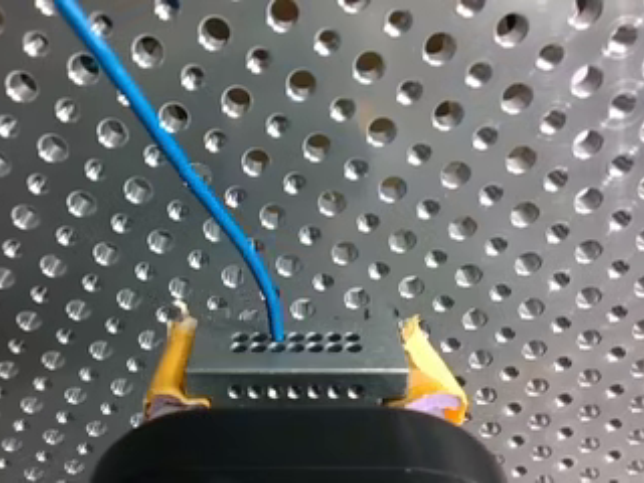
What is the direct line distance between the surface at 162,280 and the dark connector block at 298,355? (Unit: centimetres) Roughly 11.3 centimetres in a straight line.
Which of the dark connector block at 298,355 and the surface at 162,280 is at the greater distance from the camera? The surface at 162,280 is the more distant one.
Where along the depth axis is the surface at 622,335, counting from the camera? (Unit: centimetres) About 23.4 centimetres.
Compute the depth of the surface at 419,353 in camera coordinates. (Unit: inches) The surface at 419,353 sits about 4.8 inches away.
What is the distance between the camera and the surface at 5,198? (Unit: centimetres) The surface at 5,198 sits about 19.4 centimetres away.
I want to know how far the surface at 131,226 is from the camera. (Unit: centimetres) About 20.2 centimetres.
